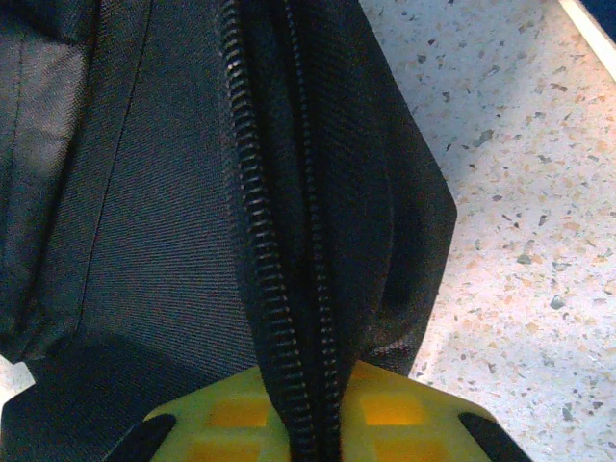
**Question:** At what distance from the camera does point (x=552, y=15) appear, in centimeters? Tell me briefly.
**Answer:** The distance from the camera to point (x=552, y=15) is 12.0 centimeters.

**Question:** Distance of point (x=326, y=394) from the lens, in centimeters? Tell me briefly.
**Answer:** Point (x=326, y=394) has a depth from the camera of 6.5 centimeters.

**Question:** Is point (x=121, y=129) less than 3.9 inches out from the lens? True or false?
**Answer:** false

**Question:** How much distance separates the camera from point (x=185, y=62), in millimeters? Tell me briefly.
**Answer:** The z-distance from the camera to point (x=185, y=62) is 172 millimeters.

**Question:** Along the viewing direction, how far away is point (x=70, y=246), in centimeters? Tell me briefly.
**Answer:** Looking through the camera, point (x=70, y=246) is about 23.0 centimeters away.

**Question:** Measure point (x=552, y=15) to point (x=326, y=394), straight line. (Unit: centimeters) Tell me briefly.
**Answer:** Going straight from point (x=552, y=15) to point (x=326, y=394) covers 13.5 centimeters.

